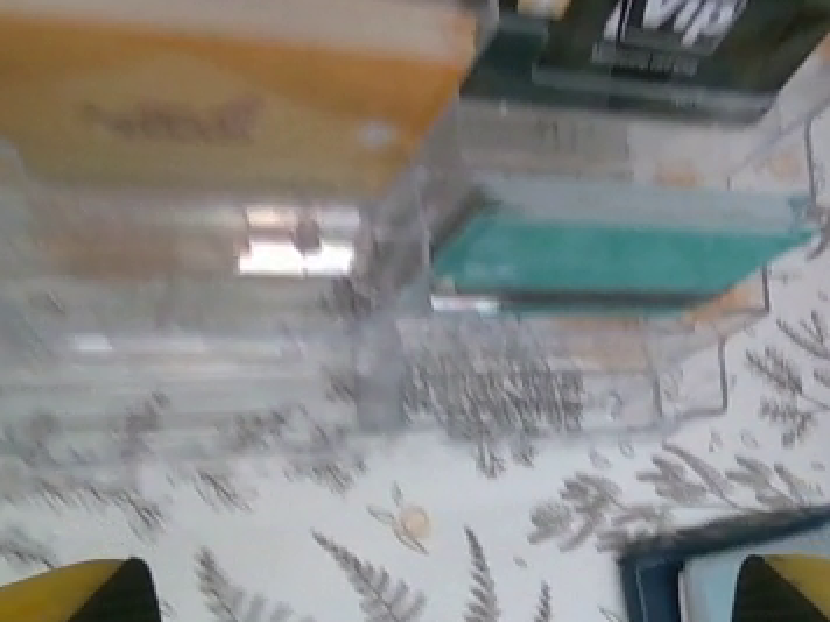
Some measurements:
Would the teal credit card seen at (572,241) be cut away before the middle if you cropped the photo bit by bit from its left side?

No.

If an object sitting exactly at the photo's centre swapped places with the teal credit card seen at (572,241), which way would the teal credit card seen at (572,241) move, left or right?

Left.

